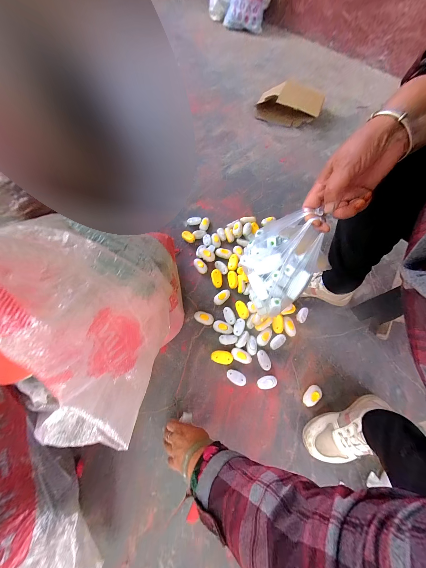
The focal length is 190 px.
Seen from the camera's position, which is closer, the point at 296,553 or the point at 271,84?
the point at 296,553

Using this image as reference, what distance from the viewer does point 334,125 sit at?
39.67 inches

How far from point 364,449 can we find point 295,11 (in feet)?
9.044

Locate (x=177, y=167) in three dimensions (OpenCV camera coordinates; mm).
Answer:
(-182, -592, 946)

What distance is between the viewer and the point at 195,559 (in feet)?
1.255

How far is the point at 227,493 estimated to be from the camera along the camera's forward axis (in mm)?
257

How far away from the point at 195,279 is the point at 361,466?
66.3 cm

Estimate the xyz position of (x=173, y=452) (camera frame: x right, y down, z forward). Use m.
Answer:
(-0.081, 0.351, 0.388)

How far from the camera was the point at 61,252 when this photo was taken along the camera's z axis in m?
0.282

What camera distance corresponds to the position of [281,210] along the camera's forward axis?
77.1 centimetres

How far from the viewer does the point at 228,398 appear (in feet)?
1.655

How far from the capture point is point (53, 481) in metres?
0.317

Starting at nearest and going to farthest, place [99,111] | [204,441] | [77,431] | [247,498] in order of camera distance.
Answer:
[247,498] < [77,431] < [204,441] < [99,111]

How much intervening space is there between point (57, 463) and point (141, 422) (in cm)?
17.7

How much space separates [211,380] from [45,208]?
26.97 inches

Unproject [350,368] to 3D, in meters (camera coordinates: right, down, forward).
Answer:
(0.405, 0.248, 0.547)

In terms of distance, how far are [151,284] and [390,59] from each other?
7.031ft

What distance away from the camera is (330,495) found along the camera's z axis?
0.200m

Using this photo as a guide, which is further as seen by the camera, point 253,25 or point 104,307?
point 253,25

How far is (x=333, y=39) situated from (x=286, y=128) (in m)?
1.122

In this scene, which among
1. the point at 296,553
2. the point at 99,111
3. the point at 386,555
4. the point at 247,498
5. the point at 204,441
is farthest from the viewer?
the point at 99,111

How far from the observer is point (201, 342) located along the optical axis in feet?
1.824

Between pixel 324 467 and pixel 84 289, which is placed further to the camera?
pixel 324 467
